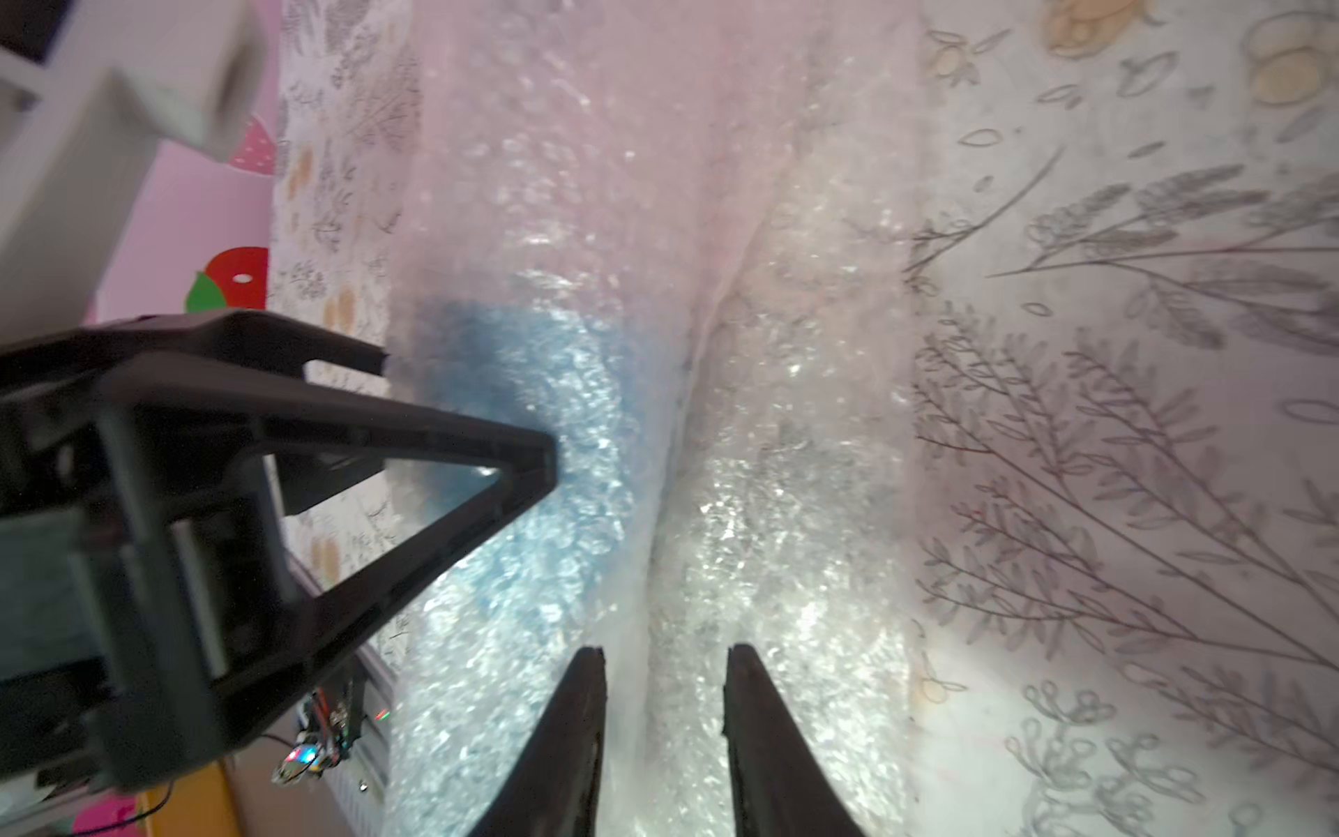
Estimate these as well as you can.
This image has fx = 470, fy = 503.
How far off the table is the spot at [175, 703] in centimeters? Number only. 13.6
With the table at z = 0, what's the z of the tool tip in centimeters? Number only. 7.2
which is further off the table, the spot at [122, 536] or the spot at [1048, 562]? spot at [122, 536]
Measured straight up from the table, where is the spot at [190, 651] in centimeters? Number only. 13.4
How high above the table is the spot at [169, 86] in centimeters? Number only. 13.7
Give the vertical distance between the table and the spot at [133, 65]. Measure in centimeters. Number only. 14.1
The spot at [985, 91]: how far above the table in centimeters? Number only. 0.0
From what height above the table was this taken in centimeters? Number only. 14.9
